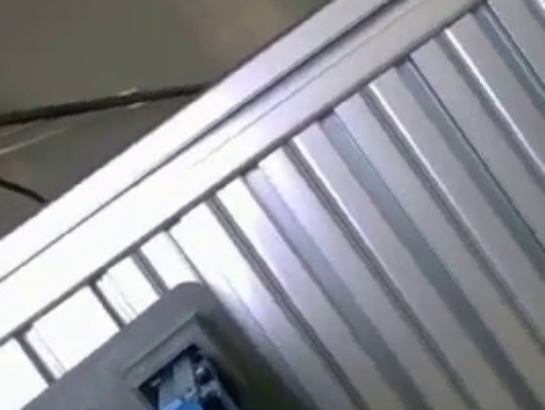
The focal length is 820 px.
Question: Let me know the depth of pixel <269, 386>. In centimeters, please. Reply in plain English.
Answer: Pixel <269, 386> sits about 34.1 cm away.

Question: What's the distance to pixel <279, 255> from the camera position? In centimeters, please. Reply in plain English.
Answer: It's roughly 34.9 cm from the lens.

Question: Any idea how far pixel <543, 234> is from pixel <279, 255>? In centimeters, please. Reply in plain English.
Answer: roughly 11.3 cm

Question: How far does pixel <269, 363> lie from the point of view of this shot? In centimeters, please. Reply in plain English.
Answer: 34.4 cm or so.

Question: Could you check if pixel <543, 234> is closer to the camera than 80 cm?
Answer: yes

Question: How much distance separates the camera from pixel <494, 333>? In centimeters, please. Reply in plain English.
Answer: Roughly 35.5 cm from the viewpoint.

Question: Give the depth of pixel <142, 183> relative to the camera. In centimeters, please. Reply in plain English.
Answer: The depth is 34.7 cm.

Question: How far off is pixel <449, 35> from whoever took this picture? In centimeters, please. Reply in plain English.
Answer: Looks like 36.4 cm.

